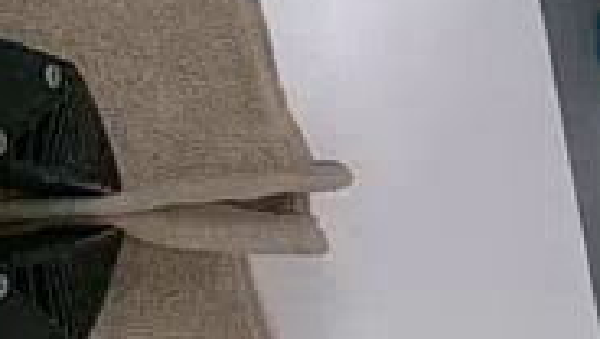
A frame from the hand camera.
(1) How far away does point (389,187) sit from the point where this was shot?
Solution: The depth is 33.1cm.
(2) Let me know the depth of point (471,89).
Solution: It's roughly 38.1cm from the lens.
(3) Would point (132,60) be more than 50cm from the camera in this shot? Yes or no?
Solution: no
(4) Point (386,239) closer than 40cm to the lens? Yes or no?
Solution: yes
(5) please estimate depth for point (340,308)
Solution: About 29.8cm.
